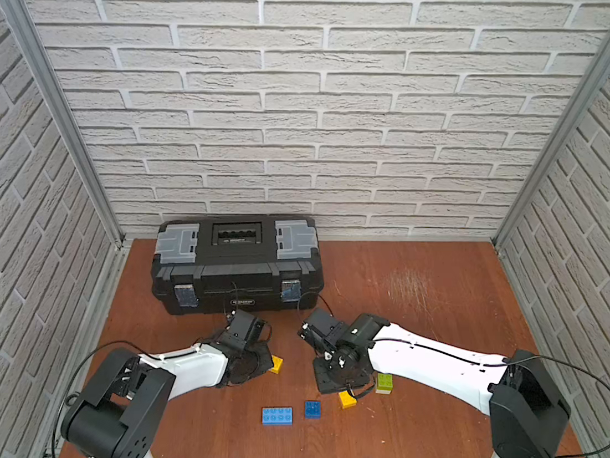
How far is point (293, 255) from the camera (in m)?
0.954
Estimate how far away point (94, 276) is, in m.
1.148
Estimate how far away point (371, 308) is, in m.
1.076
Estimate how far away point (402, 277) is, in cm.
114.2
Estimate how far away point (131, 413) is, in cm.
47.3
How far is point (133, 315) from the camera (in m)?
1.052
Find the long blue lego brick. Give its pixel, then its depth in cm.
(272, 416), 87.2 cm
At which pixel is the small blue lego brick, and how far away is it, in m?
(313, 409), 0.877 m
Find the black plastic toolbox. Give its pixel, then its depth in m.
(200, 264), 0.924 m
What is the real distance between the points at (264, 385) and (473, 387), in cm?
54.0
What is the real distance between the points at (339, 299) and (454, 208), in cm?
45.3
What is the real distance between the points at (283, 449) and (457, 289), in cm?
64.2
